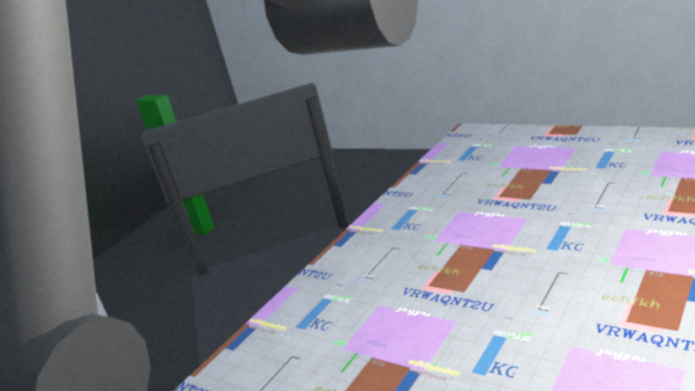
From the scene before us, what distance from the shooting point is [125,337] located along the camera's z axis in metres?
0.38

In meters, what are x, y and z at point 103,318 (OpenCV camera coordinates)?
(-0.139, 0.070, 0.370)

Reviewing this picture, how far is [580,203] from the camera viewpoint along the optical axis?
811 mm

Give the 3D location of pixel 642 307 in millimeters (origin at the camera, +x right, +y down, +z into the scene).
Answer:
(285, 108, 615)

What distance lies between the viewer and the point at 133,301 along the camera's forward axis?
8.251 feet

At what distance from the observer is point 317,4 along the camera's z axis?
1.417ft

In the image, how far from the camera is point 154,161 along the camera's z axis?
1497mm

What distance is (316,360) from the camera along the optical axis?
2.150 feet

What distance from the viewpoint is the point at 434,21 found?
112.36 inches

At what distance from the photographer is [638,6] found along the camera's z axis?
7.929ft

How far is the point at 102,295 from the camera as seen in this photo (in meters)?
2.61
